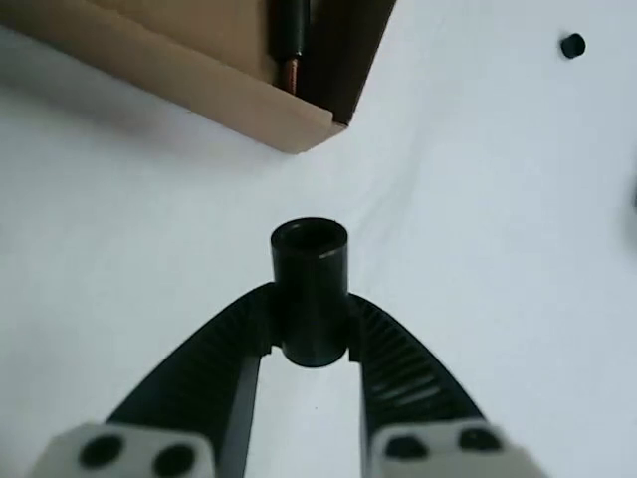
the black sleeve at pixel (310, 279) vs the spot at pixel (519, 161) closest - The black sleeve at pixel (310, 279).
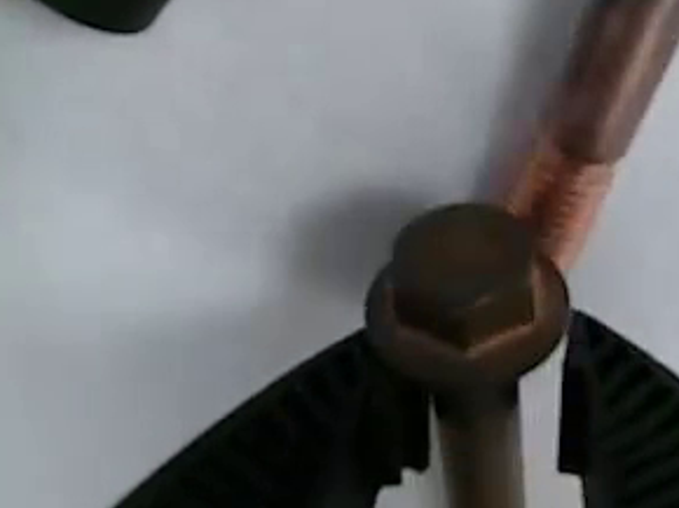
the spot at pixel (38, 197) vs the spot at pixel (677, 464) closest - The spot at pixel (677, 464).
